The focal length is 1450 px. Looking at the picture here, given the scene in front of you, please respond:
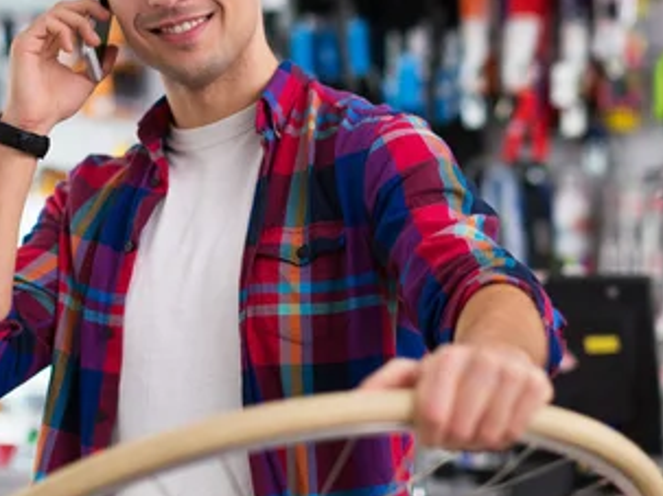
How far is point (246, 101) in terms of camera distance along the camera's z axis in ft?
5.26

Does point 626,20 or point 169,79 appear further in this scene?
point 626,20

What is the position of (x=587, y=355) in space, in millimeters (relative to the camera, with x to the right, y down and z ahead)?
(540, 226, 3049)

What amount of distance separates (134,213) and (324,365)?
304 mm

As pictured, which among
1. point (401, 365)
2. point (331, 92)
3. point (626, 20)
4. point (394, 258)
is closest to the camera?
point (401, 365)

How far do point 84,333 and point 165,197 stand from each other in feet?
0.57

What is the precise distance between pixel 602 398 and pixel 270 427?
234 cm

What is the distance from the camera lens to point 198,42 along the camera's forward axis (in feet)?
5.01

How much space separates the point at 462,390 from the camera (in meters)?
0.82

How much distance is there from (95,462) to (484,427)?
0.72ft

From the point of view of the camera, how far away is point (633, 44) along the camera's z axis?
444cm

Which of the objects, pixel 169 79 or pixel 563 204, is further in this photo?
pixel 563 204

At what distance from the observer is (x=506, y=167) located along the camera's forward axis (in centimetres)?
472

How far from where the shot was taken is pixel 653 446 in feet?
10.1

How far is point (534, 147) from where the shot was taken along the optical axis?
15.1ft

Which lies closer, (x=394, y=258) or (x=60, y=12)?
(x=394, y=258)

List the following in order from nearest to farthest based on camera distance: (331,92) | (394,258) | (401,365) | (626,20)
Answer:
(401,365) < (394,258) < (331,92) < (626,20)

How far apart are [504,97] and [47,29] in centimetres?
310

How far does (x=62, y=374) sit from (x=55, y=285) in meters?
0.13

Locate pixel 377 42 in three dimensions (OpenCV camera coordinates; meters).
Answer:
(0.15, -0.68, 4.73)

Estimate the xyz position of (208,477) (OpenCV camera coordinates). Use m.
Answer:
(-0.12, 0.23, 1.47)

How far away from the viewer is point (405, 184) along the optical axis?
1.36 m

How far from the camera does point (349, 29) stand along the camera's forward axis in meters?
4.74
